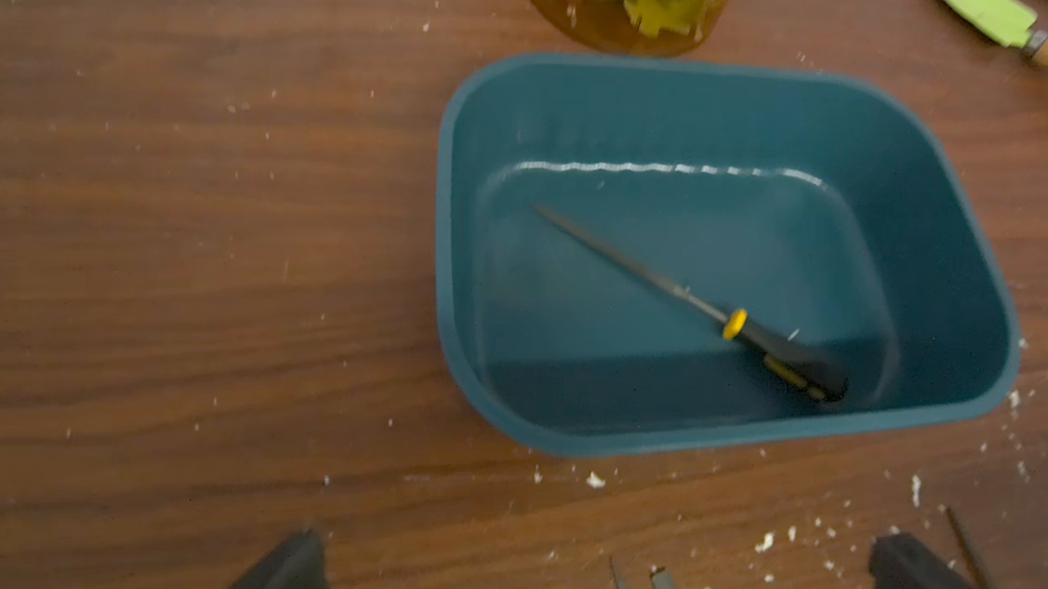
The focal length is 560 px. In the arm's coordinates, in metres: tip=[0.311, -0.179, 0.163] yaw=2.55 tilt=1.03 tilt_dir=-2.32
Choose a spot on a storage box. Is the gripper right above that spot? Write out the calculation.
Storage box: at (653, 99)
Going straight down, the gripper lands at: (498, 569)
Error right in the picture ≈ 0.058 m
Error up in the picture ≈ 0.192 m
Picture right, in the arm's axes = (cos(yaw), sin(yaw)) = (cos(2.55), sin(2.55)) = (-0.830, 0.558)
Picture up, in the arm's axes = (-sin(yaw), cos(yaw)) = (-0.558, -0.830)
Move = error right · picture right + error up · picture up = 0.058 · (-0.830, 0.558) + 0.192 · (-0.558, -0.830) = (-0.155, -0.127) m
New position = tip + move = (0.311, -0.179) + (-0.155, -0.127) = (0.156, -0.306) m
Distance to move = √((-0.155)² + (-0.127)²) = 0.200 m
Lined up (within 0.02 m)? 0.200 ≥ 0.02, so no
